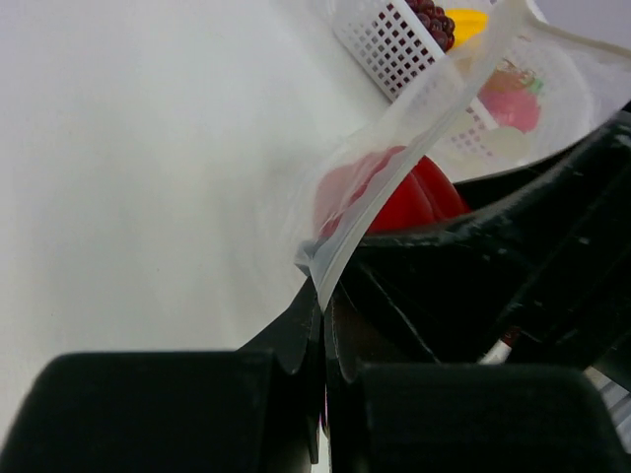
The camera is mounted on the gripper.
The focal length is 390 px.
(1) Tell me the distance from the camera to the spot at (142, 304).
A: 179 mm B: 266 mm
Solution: B
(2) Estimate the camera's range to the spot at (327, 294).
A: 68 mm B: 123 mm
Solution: B
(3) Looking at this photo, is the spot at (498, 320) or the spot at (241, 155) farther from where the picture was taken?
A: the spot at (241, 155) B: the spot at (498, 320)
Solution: A
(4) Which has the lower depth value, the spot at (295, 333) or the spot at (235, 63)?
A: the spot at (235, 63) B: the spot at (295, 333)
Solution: B
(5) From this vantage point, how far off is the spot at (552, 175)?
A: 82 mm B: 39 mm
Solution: A
